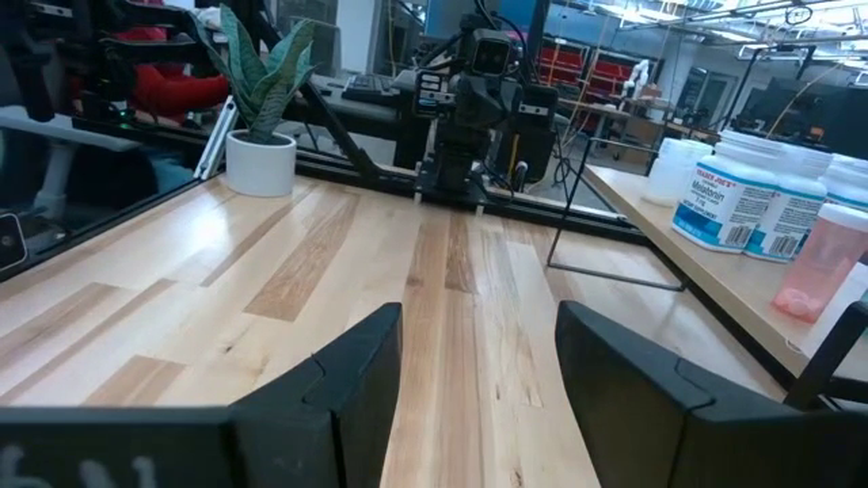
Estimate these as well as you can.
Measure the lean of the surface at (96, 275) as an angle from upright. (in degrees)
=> 90 degrees
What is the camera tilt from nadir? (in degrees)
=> 66 degrees
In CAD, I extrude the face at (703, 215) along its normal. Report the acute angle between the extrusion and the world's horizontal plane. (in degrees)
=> 5 degrees
